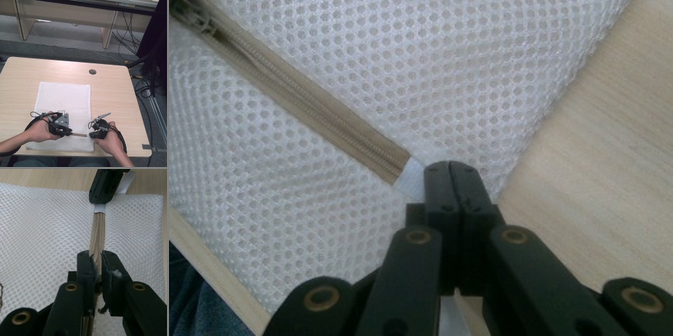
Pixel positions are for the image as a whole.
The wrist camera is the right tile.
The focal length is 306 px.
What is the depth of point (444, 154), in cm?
10.3
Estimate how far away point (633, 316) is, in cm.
4.9
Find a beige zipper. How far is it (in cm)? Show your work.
Location: (298, 105)
Endpoints: (284, 107), (307, 77)
Apparent size = √((307 - 284)² + (107 - 77)²) = 38 px
Actual size ≈ 1.5 cm
Depth = focal length · actual size / apparent size = 306 · 1.5 / 38 = 12.1 cm
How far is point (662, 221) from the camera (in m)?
0.102
